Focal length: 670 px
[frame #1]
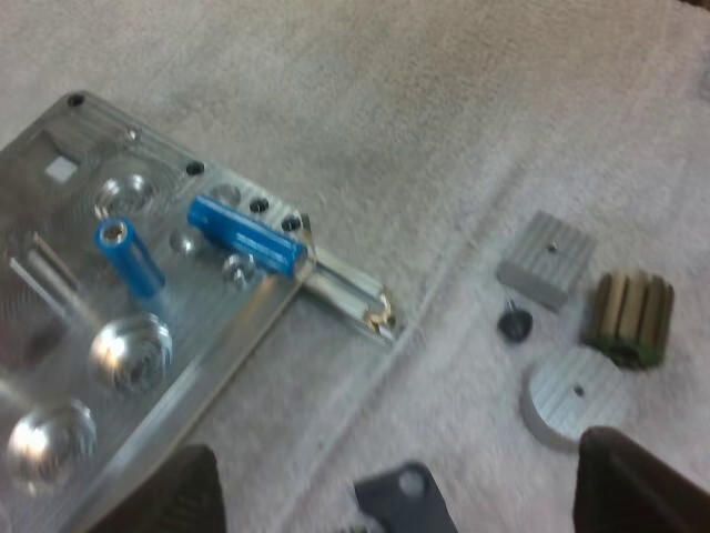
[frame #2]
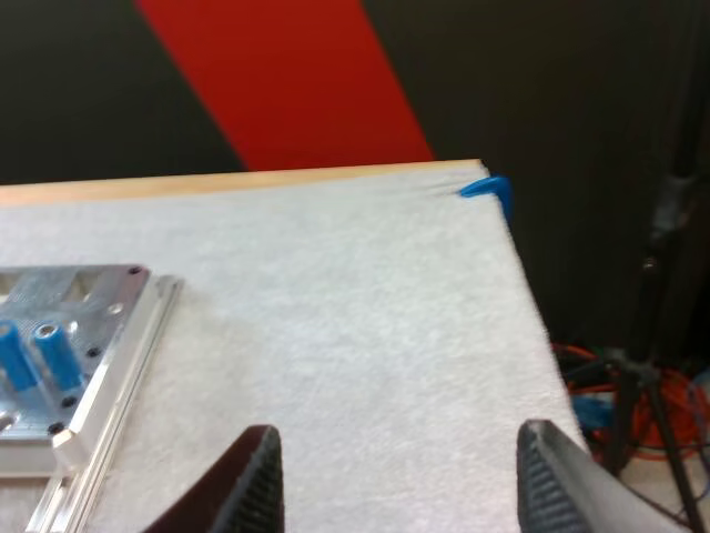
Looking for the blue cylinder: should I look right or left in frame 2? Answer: Left
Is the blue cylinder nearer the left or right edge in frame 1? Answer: Left
